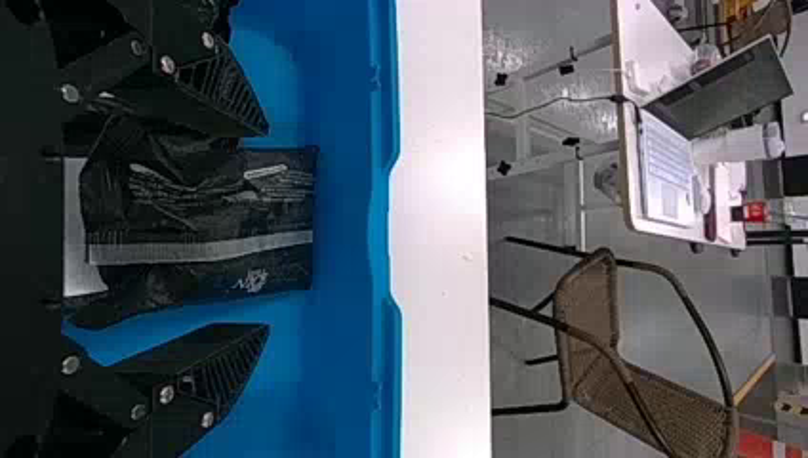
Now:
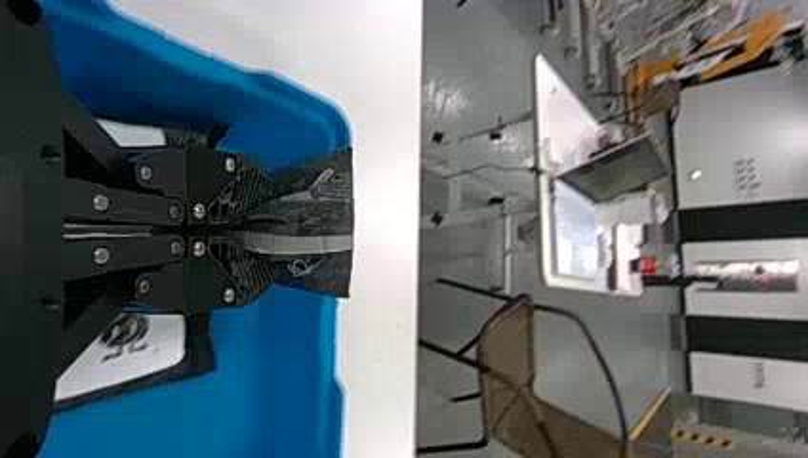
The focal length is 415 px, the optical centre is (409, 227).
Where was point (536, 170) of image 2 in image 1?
[617, 100]
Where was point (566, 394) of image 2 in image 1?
[651, 359]
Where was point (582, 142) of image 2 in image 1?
[672, 67]
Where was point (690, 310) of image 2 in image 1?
[798, 271]
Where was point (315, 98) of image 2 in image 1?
out of view
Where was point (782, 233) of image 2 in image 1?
out of view
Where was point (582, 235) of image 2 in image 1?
[675, 174]
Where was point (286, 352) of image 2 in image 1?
[332, 268]
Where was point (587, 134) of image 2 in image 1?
[679, 59]
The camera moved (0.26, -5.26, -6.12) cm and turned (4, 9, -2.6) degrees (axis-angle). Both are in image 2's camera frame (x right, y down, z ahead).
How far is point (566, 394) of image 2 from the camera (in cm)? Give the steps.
Match in image 1: (651, 359)
Lens distortion: small
Corrected for the turn = (651, 359) rotated by (-4, -9, 2.6) degrees = (569, 390)
Disparity in y = 390 - 394 = -4 px, too small to triangulate
Estimated depth ≈ 307.9 cm
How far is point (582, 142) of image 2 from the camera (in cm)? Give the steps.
Match in image 1: (672, 67)
Lens distortion: small
Corrected for the turn = (672, 67) rotated by (-4, -9, 2.6) degrees = (589, 120)
Disparity in y = 120 - 142 = -22 px
Pixels from centre = 120 - 227 = -107 px
Depth = (focal length · move down - pixels from centre · move ahead) / disparity = (415 · (-5.26) - (-107) · (-6.12)) / (-22) = (-2182.9 - 654.84) / (-22) = -2837.74 / (-22) = 129.0 cm
